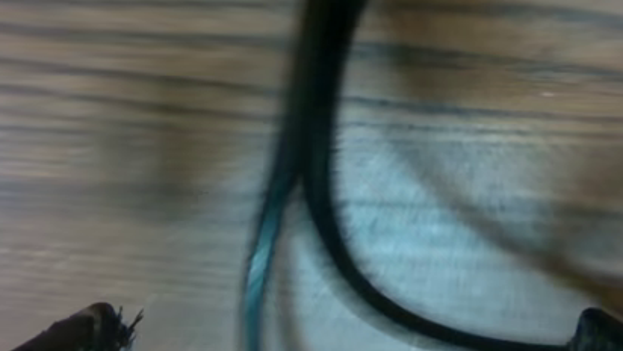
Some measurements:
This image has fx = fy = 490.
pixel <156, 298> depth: 0.140 metres
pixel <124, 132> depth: 0.114 metres
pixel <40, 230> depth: 0.135 metres
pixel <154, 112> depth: 0.110 metres
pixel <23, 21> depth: 0.105 metres
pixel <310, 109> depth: 0.103 metres
